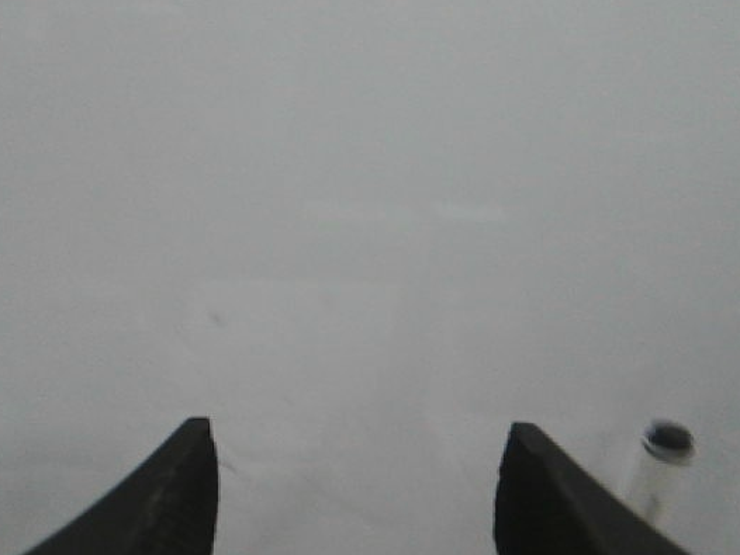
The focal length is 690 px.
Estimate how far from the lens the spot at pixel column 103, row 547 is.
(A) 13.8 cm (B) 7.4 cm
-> (B)
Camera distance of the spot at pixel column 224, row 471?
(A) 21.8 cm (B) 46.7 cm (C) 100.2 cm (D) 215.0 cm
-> (A)
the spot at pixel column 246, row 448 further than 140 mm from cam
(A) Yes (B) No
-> (A)
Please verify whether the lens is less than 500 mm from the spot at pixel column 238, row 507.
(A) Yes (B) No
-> (A)
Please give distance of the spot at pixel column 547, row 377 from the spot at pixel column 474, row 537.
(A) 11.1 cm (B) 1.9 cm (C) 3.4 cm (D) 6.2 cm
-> (D)
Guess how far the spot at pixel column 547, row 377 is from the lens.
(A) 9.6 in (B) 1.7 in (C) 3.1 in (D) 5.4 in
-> (A)
